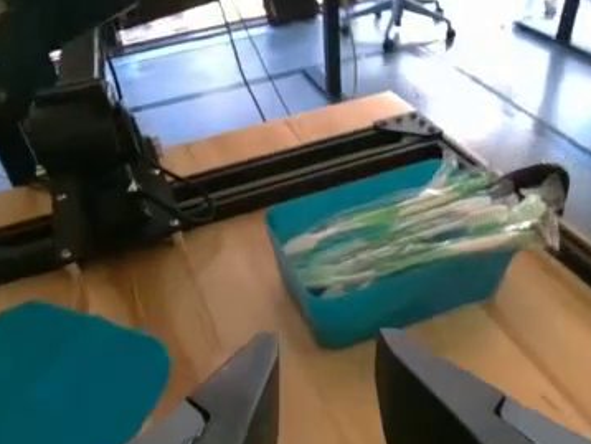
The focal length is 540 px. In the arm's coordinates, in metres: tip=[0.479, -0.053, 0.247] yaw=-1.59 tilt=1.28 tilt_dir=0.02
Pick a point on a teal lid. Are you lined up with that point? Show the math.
Teal lid: pixel (17, 380)
Where the gripper would land if it went straight down: below the picture
Offset right in the picture ~ -0.257 m
Offset up in the picture ~ 0.202 m
Picture right, in the arm's axes = (cos(yaw), sin(yaw)) = (cos(-1.59), sin(-1.59)) = (-0.019, -1.000)
Picture up, in the arm's axes = (-sin(yaw), cos(yaw)) = (1.000, -0.019)
Move = offset right * picture right + offset up * picture up = -0.257 * (-0.019, -1.000) + 0.202 * (1.000, -0.019) = (0.207, 0.253) m
Goal = tip + move = (0.479, -0.053) + (0.207, 0.253) = (0.686, 0.200) m
Distance to move = sqrt(0.207**2 + 0.253**2) = 0.327 m
Lined up (within 0.02 m)? 0.327 >= 0.02, so no
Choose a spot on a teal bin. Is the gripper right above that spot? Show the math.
Teal bin: pixel (410, 304)
Where the gripper would land if it went straight down: below the picture
Offset right in the picture ~ 0.060 m
Offset up in the picture ~ 0.233 m
Picture right, in the arm's axes = (cos(yaw), sin(yaw)) = (cos(-1.59), sin(-1.59)) = (-0.019, -1.000)
Picture up, in the arm's axes = (-sin(yaw), cos(yaw)) = (1.000, -0.019)
Move = offset right * picture right + offset up * picture up = 0.060 * (-0.019, -1.000) + 0.233 * (1.000, -0.019) = (0.232, -0.064) m
Goal = tip + move = (0.479, -0.053) + (0.232, -0.064) = (0.711, -0.117) m
Distance to move = sqrt(0.232**2 + (-0.064)**2) = 0.241 m
Lined up (within 0.02 m)? 0.241 >= 0.02, so no
